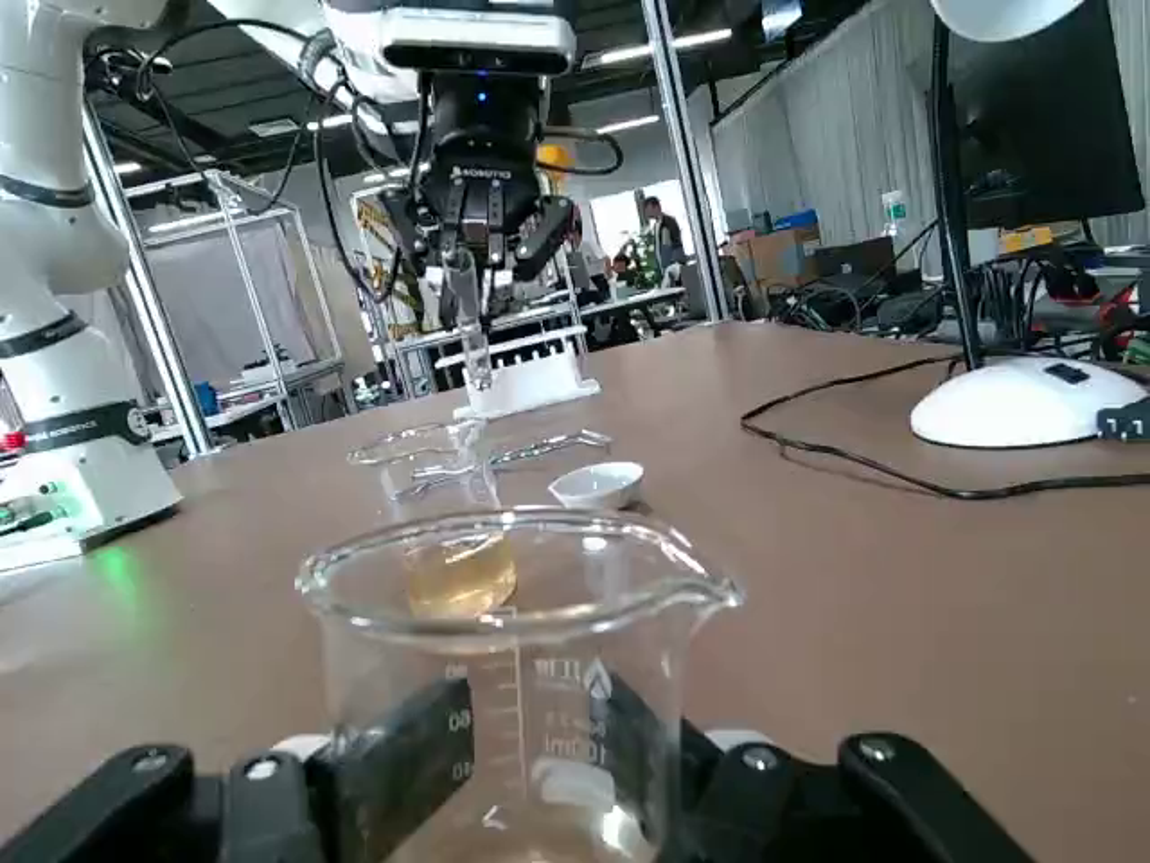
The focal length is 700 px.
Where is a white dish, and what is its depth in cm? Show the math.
Pixel: (597, 486)
Edge pixels: (550, 485), (638, 485)
Size in the image = 638 - 550 = 88 px
True size: about 6.5 cm
Depth = focal length * true size / size in the image = 700 * 6.5 / 88 = 51.7 cm
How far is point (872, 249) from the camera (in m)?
1.295
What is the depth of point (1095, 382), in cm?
43.3
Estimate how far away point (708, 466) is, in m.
0.547
